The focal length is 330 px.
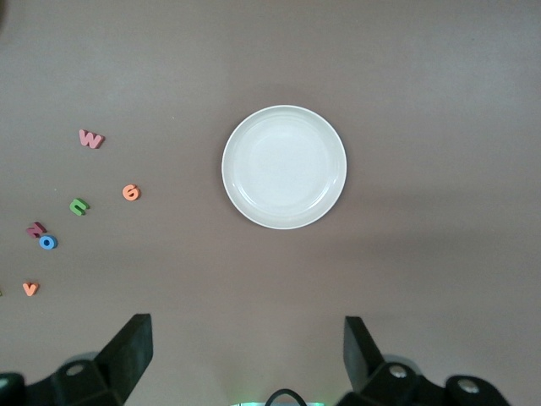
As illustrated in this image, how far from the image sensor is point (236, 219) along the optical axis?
22.28 inches

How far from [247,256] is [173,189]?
0.567 feet

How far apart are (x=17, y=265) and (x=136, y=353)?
0.612m

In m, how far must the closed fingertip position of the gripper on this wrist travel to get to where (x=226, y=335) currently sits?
0.500

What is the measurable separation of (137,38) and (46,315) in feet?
1.730

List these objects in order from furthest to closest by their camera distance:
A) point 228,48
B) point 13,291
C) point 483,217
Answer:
point 13,291 → point 483,217 → point 228,48

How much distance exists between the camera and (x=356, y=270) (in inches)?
23.07

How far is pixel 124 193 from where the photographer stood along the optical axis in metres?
0.551

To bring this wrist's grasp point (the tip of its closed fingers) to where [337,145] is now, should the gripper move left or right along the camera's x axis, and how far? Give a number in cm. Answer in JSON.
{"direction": "right", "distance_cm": 11.3}

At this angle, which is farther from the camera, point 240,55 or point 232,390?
point 232,390

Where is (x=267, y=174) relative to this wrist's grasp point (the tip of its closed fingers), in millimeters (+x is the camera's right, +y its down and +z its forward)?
(2, -109, 378)

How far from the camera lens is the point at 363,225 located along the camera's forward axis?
22.29 inches

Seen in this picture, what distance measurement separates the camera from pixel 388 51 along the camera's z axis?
501 mm

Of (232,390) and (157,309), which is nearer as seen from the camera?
(157,309)

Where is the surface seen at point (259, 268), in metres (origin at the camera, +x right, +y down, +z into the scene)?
(-0.024, 0.115, 0.587)

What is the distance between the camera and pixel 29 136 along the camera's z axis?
1.746ft

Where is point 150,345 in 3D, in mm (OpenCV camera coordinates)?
(-58, 67, 153)

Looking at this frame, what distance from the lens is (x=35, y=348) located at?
0.629 metres

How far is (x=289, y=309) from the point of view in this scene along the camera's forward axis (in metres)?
0.606

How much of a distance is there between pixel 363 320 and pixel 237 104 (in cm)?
44.8

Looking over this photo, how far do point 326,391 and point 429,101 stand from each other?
57.0cm

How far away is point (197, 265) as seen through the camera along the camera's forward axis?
23.06 inches

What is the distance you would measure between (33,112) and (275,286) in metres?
0.497

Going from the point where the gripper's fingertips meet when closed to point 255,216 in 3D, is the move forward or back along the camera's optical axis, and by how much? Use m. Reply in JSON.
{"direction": "forward", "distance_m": 0.384}

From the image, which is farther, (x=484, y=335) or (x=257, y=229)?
(x=484, y=335)

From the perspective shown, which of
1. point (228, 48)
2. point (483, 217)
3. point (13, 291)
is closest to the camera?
point (228, 48)

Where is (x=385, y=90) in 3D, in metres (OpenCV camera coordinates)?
(0.179, -0.180, 0.514)
